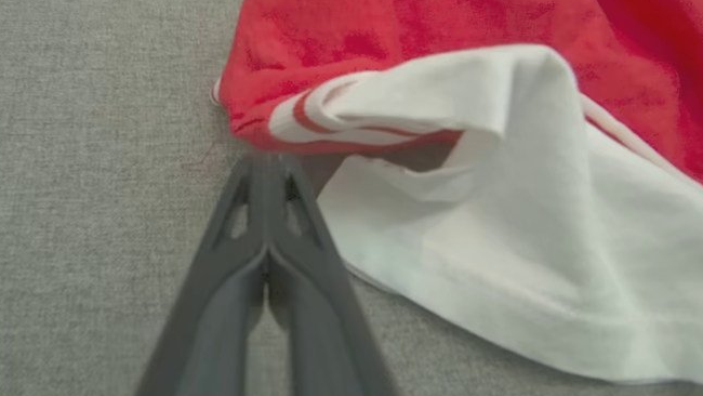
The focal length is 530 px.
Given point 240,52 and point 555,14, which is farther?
point 555,14

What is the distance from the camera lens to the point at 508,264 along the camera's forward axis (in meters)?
0.152

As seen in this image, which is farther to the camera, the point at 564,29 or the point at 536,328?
the point at 564,29

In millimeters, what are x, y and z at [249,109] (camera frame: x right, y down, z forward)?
(-26, -22, 130)

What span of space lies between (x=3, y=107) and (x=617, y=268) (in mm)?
188

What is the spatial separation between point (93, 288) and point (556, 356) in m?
0.121

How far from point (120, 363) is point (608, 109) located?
166mm

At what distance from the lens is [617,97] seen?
0.187 meters

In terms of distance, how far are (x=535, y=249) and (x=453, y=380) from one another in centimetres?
4.0

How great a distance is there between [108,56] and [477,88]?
0.128m

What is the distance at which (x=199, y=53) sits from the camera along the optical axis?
7.15 inches

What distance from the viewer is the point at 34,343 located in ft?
0.392

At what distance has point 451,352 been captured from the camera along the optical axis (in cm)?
15.0

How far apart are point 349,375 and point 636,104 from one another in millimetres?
162

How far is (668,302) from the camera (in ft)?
0.527

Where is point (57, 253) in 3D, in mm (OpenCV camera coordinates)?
(-78, 16, 131)

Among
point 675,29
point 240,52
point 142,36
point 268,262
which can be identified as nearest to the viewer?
point 268,262

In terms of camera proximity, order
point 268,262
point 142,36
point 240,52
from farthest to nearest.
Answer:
point 142,36 > point 240,52 > point 268,262

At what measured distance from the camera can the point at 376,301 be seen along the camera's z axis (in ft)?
0.495

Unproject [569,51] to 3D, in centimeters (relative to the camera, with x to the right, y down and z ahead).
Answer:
(7.0, -4.8, 18.3)

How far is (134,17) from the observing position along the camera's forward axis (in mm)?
185

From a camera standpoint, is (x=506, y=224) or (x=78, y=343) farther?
(x=506, y=224)

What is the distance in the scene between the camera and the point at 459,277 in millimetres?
150
